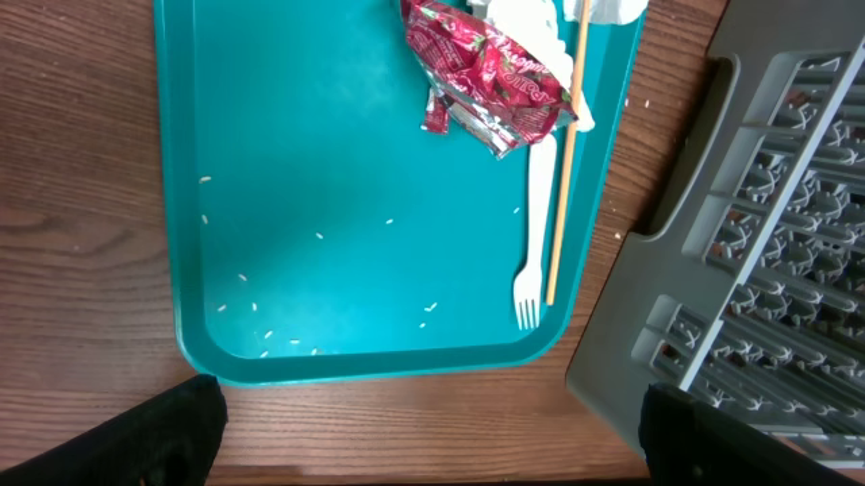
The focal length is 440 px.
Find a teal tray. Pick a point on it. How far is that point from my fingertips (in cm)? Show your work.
Where the fingertips would meet: pixel (429, 399), depth: about 9.5 cm
Teal tray: pixel (292, 81), depth: about 26.4 cm
Ahead = object depth - fingertip depth = 26.4 - 9.5 = 16.9 cm
Right of the fingertips: about -8.4 cm
Down from the fingertips: about -13.2 cm
Straight-line distance = sqrt(ahead^2 + right^2 + down^2) = sqrt(16.9^2 + (-8.4)^2 + (-13.2)^2) = 23.0 cm
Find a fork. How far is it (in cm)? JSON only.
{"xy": [523, 282], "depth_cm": 36.1}
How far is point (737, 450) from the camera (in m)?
0.067
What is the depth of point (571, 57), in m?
0.301
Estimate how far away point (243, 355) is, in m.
0.312
